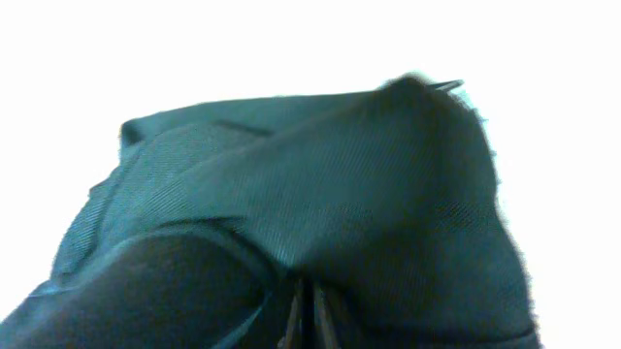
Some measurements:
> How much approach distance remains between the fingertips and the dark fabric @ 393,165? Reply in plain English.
Around 1.8 centimeters to go.
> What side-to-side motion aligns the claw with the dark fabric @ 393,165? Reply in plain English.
My estimate is 2.7 centimeters to the right.
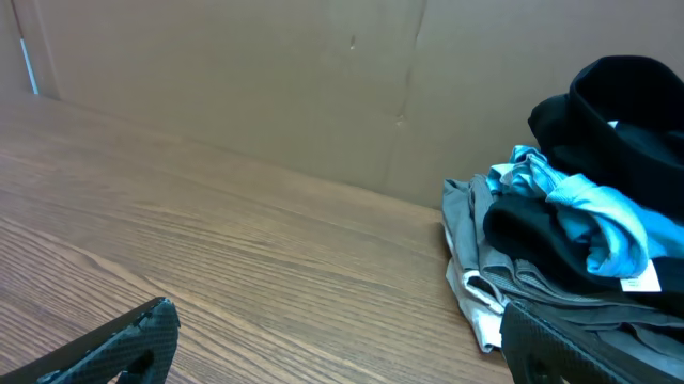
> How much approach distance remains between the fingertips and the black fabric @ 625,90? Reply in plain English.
Around 27.4 centimeters to go.
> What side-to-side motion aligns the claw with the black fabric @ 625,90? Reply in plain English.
My estimate is 27.6 centimeters to the right.
